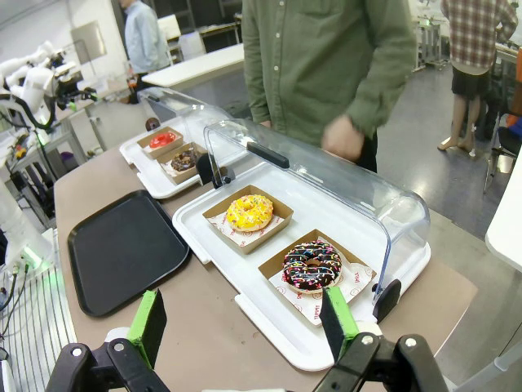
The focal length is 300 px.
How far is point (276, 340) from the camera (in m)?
0.373
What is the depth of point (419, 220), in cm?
33.5
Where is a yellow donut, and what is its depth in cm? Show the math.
Pixel: (249, 212)
Edge pixels: (227, 213), (272, 213)
Span in the image = 272 − 227 = 45 px
True span ≈ 9.0 cm
Depth = focal length × true span / span in the image = 300 × 9.0 / 45 = 60.0 cm
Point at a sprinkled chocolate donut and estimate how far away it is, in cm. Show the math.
Pixel: (312, 265)
Edge pixels: (285, 279), (337, 254)
Span in the image = √((337 − 285)² + (279 − 254)²) = 58 px
True span ≈ 8.9 cm
Depth = focal length × true span / span in the image = 300 × 8.9 / 58 = 46.0 cm
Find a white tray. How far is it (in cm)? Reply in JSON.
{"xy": [298, 339], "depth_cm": 37.9}
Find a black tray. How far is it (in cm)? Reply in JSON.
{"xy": [126, 247], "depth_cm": 60.8}
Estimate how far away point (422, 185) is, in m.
1.744
